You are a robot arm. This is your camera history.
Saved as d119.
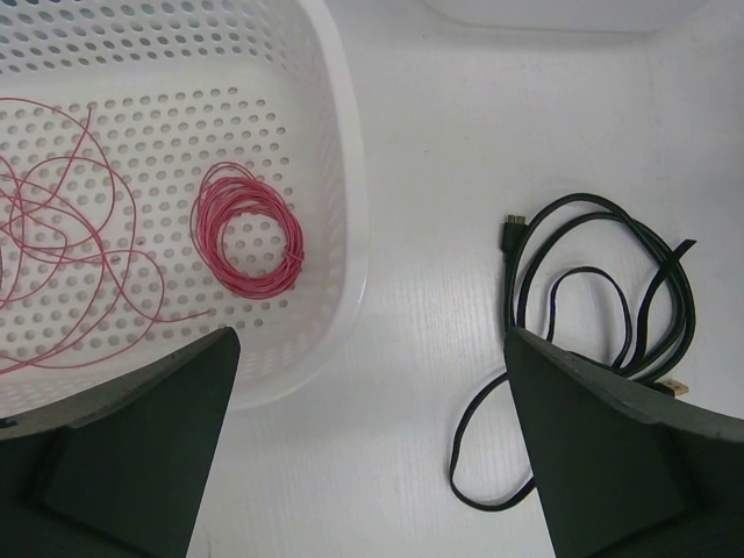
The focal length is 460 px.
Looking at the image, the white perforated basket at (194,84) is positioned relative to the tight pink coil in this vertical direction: up.
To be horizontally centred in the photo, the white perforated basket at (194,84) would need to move right.
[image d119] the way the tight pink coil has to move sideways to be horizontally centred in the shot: right.
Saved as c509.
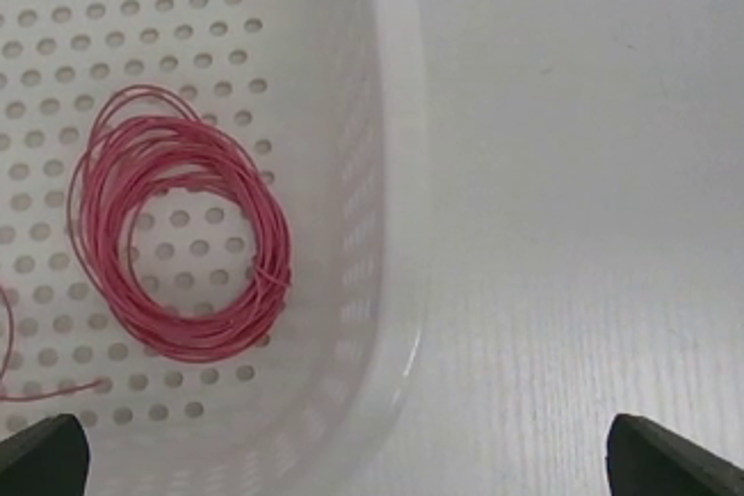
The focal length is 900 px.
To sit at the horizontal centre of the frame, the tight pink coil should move right.
